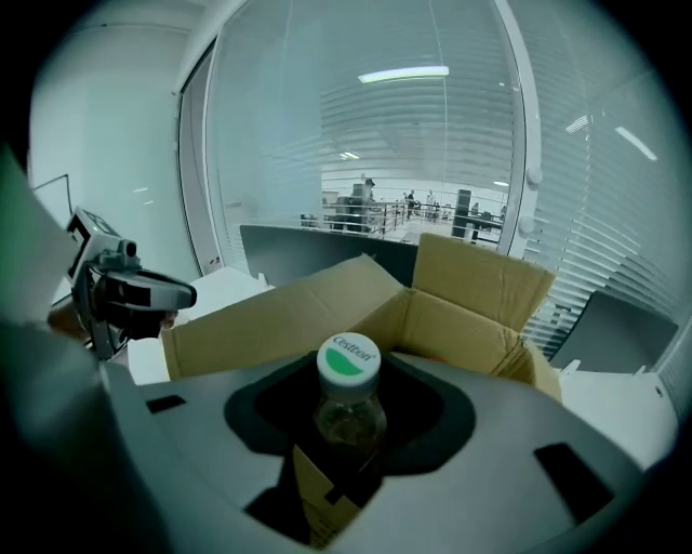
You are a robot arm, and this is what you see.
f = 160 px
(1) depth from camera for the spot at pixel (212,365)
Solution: 4 inches
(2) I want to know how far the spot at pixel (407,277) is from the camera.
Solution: 14 inches
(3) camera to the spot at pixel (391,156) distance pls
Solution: 13 inches
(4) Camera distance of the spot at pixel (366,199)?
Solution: 16 inches
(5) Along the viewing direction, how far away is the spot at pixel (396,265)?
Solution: 14 inches
